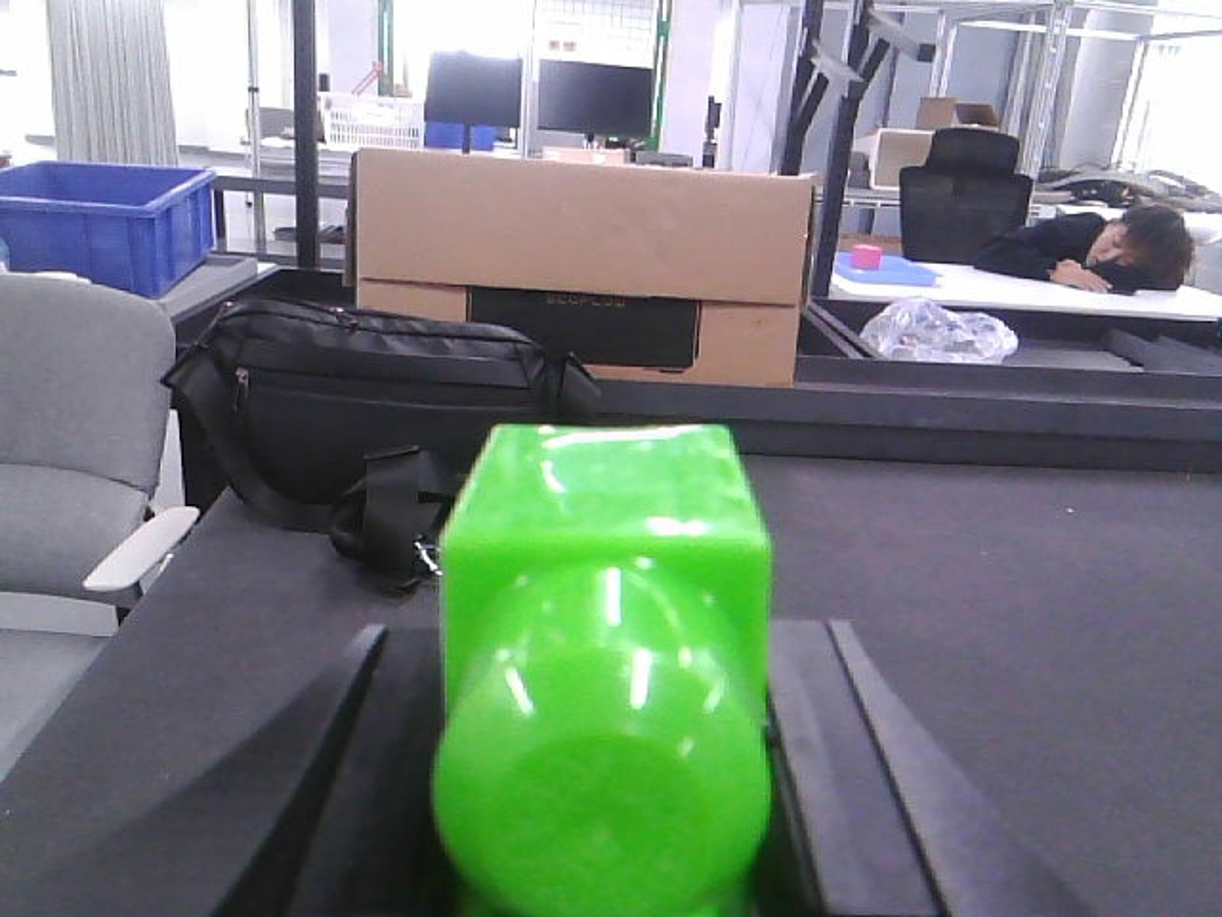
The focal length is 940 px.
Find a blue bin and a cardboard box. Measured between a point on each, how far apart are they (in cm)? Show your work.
Blue bin: pixel (128, 228), depth ≈ 142.7 cm
Cardboard box: pixel (652, 272), depth ≈ 94.5 cm
Offset in the image plane ≈ 76.7 cm
Depth offset = 142.7 - 94.5 = 48.2 cm
Straight-line distance = √(offset in the image plane² + depth offset²) = √(76.7² + 48.2²) = 90.6 cm
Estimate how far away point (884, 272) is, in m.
2.294
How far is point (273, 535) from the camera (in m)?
0.761
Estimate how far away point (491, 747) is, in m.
0.075
